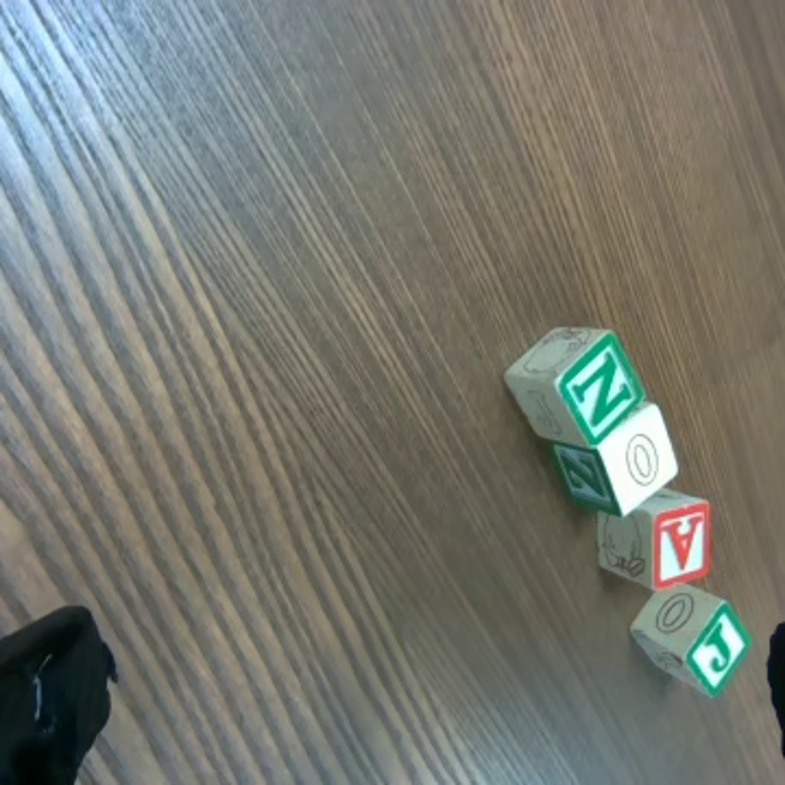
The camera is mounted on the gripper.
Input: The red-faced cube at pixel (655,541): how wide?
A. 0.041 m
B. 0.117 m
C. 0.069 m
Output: A.
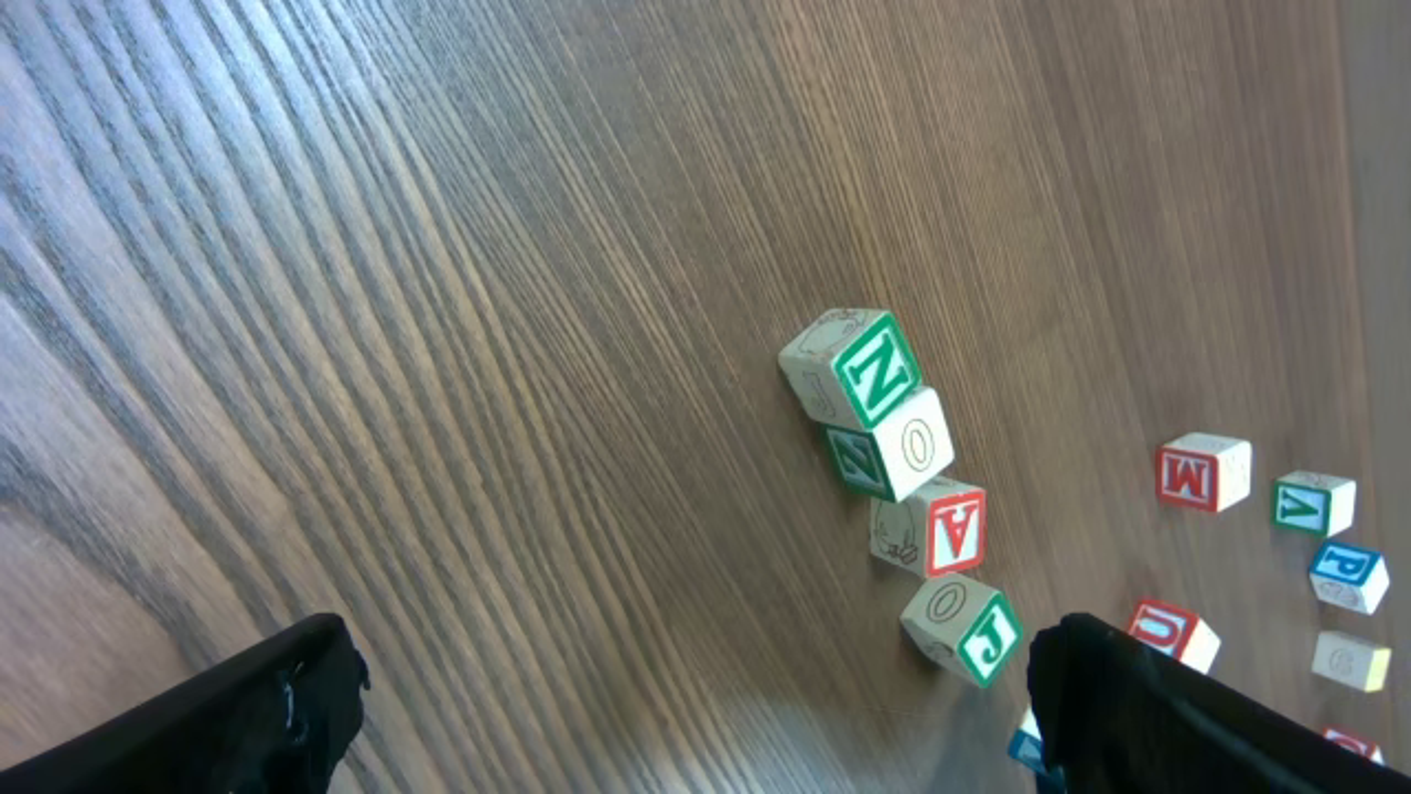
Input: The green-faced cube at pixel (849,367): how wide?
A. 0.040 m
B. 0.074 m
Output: A.
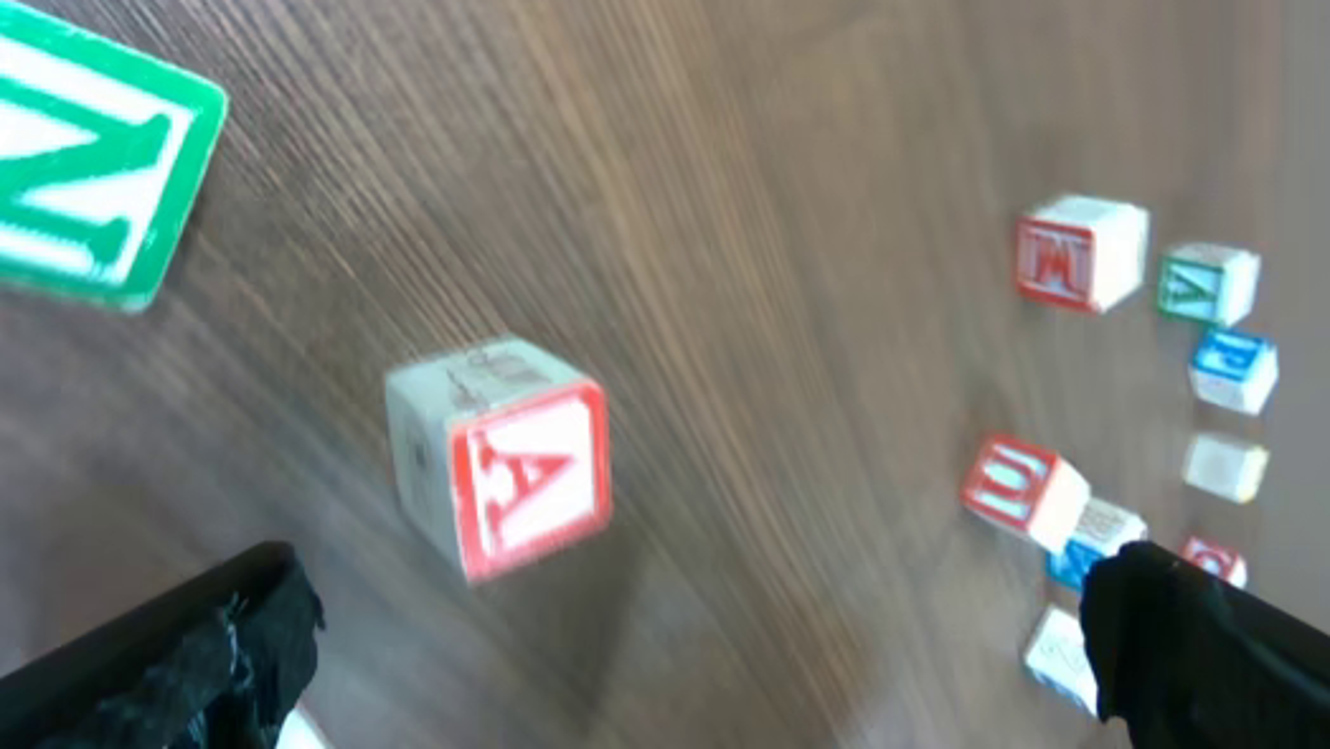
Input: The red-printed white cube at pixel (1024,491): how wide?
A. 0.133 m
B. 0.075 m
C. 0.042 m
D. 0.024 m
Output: C.
